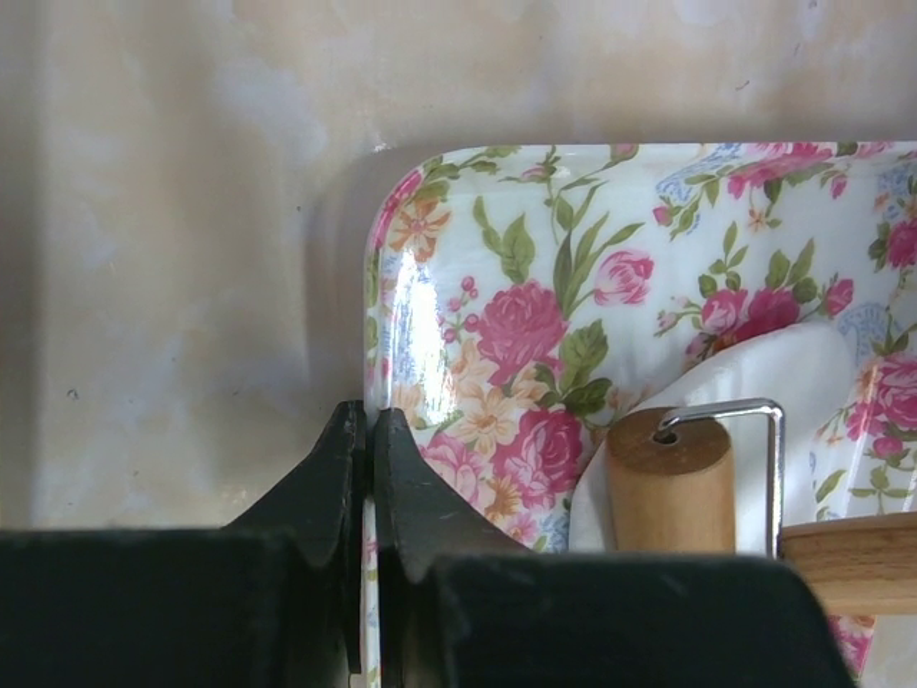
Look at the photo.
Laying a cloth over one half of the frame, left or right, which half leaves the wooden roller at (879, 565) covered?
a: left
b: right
b

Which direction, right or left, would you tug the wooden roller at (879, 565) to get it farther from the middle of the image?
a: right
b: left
a

